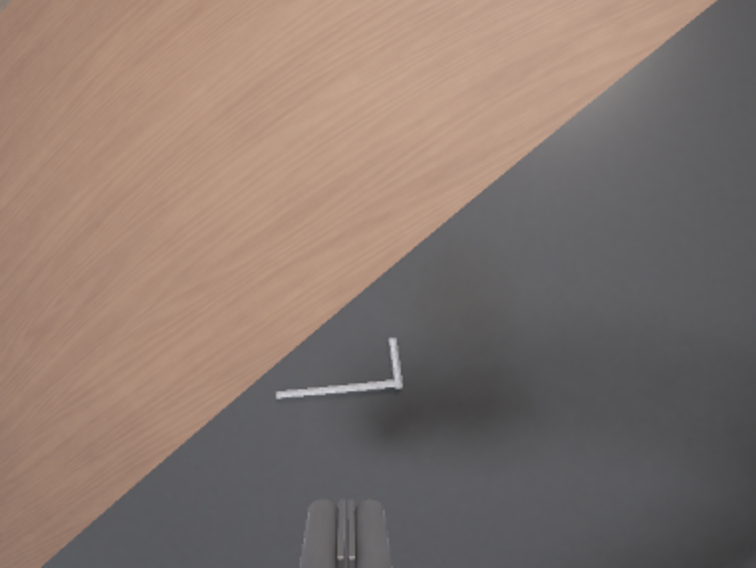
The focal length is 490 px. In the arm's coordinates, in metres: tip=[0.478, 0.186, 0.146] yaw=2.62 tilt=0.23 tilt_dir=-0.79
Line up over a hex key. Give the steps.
Hex key: pixel (356, 386)
Spot straight below the gripper: (370, 468)
Gap right in the picture ≈ -0.007 m
Gap up in the picture ≈ 0.038 m
Picture right, in the arm's axes = (cos(yaw), sin(yaw)) = (cos(2.62), sin(2.62)) = (-0.867, 0.498)
Picture up, in the arm's axes = (-sin(yaw), cos(yaw)) = (-0.498, -0.867)
Move = gap right × picture right + gap up × picture up = -0.007 × (-0.867, 0.498) + 0.038 × (-0.498, -0.867) = (-0.013, -0.036) m
Target = tip + move = (0.478, 0.186) + (-0.013, -0.036) = (0.465, 0.150) m
Length of the move = √((-0.013)² + (-0.036)²) = 0.038 m
Lined up already (within 0.02 m)? 0.038 ≥ 0.02, so no
